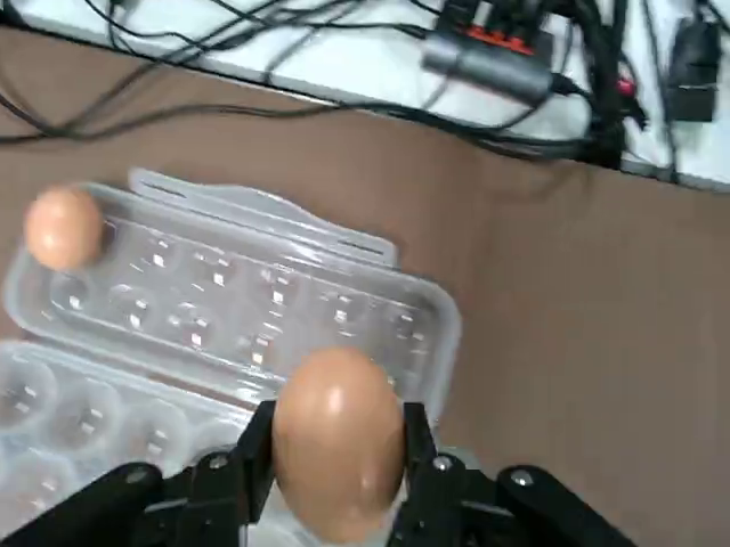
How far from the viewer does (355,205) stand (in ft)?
1.079

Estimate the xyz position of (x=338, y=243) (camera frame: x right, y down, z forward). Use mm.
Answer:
(-21, -26, 320)

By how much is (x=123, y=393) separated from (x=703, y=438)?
0.400m

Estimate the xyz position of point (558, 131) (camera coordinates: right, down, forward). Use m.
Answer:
(0.149, -0.115, 0.341)

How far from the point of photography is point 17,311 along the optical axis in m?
0.308

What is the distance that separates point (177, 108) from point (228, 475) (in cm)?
31.7

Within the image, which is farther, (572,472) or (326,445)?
(572,472)

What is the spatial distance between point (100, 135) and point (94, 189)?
0.047m

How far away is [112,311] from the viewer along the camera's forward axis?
1.025ft

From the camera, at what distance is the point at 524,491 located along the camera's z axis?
0.313ft

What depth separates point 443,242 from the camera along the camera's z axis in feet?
1.066

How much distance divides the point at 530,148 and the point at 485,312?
0.129 m

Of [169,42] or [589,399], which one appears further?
[169,42]

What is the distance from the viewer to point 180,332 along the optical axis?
0.312m

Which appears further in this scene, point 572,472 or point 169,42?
point 169,42

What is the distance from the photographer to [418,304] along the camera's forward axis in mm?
315

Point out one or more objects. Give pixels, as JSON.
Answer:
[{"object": "clear carton", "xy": [229, 296]}]

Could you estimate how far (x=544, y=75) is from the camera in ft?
1.044
